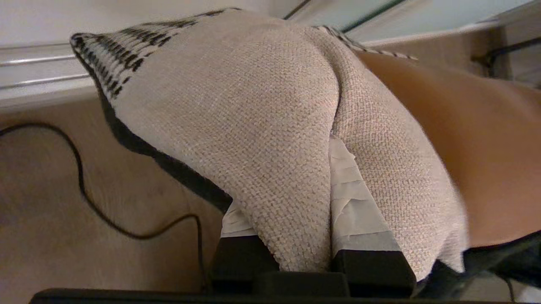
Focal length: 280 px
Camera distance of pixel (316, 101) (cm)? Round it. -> ~11 cm
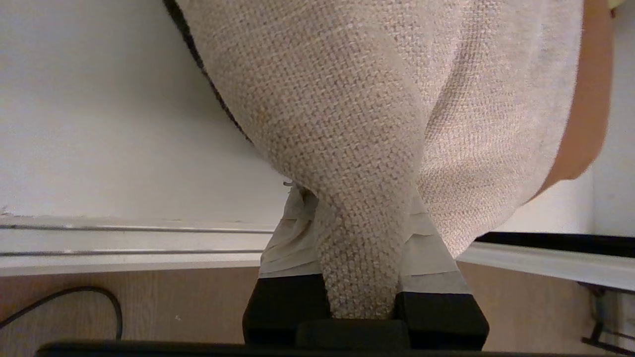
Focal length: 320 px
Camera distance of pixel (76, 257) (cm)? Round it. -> ~50 cm
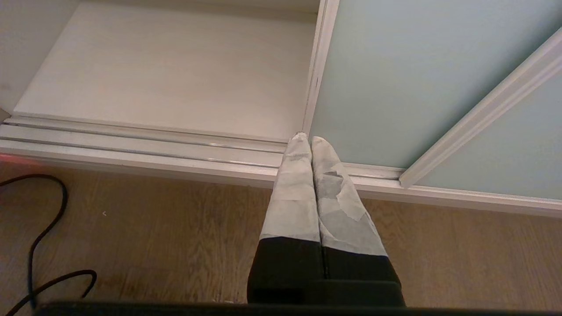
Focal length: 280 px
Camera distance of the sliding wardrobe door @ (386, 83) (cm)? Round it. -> ~45 cm
